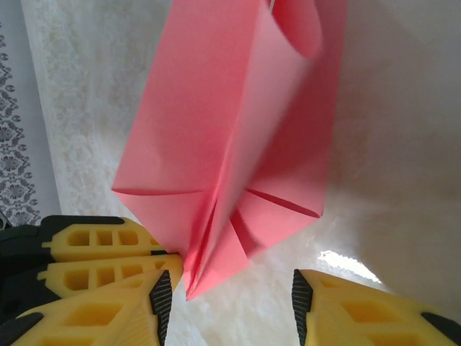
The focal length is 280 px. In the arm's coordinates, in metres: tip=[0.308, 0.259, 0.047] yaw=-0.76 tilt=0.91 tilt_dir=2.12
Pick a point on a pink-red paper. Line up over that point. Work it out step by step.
Pink-red paper: at (221, 174)
Going straight down, the gripper lands at: (302, 247)
Gap right in the picture ≈ -0.025 m
Gap up in the picture ≈ 0.030 m
Picture right, in the arm's axes = (cos(yaw), sin(yaw)) = (cos(-0.76), sin(-0.76)) = (0.725, -0.689)
Picture up, in the arm's axes = (-sin(yaw), cos(yaw)) = (0.689, 0.725)
Move = gap right × picture right + gap up × picture up = -0.025 × (0.725, -0.689) + 0.030 × (0.689, 0.725) = (0.003, 0.039) m
Goal = tip + move = (0.308, 0.259) + (0.003, 0.039) = (0.311, 0.298) m
Distance to move = √(0.003² + 0.039²) = 0.039 m
Lined up before the move (within 0.02 m)? 0.039 ≥ 0.02, so no
